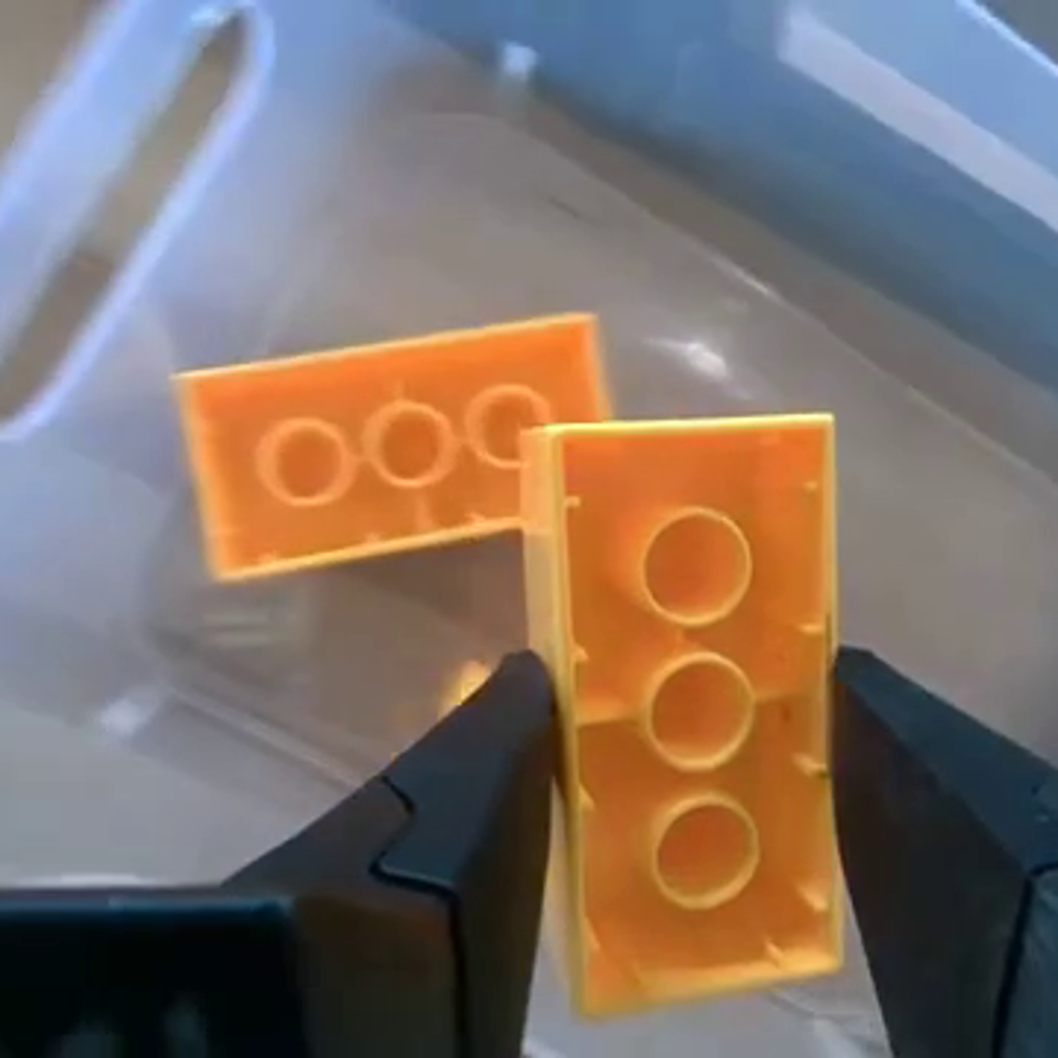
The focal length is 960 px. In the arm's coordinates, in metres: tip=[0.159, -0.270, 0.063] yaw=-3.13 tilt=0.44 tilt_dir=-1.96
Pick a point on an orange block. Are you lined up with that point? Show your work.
Orange block: at (354, 442)
Where the gripper would land: (688, 695)
Error right in the image: about -0.041 m
Error up in the image: about 0.033 m
Image right, in the arm's axes = (cos(yaw), sin(yaw)) = (cos(-3.13), sin(-3.13)) = (-1.000, -0.012)
Image up, in the arm's axes = (-sin(yaw), cos(yaw)) = (0.012, -1.000)
Move = error right * image right + error up * image up = -0.041 * (-1.000, -0.012) + 0.033 * (0.012, -1.000) = (0.041, -0.033) m
Target = tip + move = (0.159, -0.270) + (0.041, -0.033) = (0.200, -0.303) m
Distance to move = sqrt(0.041^2 + (-0.033)^2) = 0.053 m
Lined up (within 0.02 m)? 0.053 >= 0.02, so no
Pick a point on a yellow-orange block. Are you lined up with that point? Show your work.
Yellow-orange block: at (674, 509)
Where the gripper would land: (688, 695)
Error right in the image: about -0.005 m
Error up in the image: about 0.020 m
Image right, in the arm's axes = (cos(yaw), sin(yaw)) = (cos(-3.13), sin(-3.13)) = (-1.000, -0.012)
Image up, in the arm's axes = (-sin(yaw), cos(yaw)) = (0.012, -1.000)
Move = error right * image right + error up * image up = -0.005 * (-1.000, -0.012) + 0.020 * (0.012, -1.000) = (0.005, -0.020) m
Target = tip + move = (0.159, -0.270) + (0.005, -0.020) = (0.164, -0.290) m
Distance to move = sqrt(0.005^2 + (-0.020)^2) = 0.021 m
Lined up (within 0.02 m)? 0.021 >= 0.02, so no
